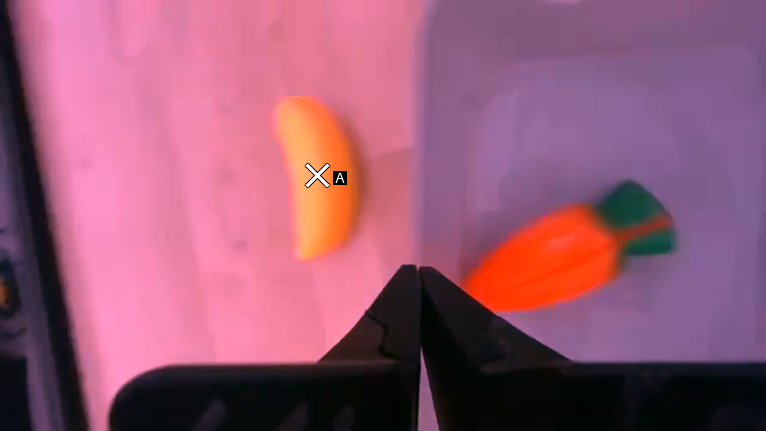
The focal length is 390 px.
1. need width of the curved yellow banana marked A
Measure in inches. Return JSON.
{"result_in": 1.5}
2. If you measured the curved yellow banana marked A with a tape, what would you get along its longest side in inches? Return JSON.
{"result_in": 3.3}
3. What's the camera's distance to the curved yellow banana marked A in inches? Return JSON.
{"result_in": 7.9}
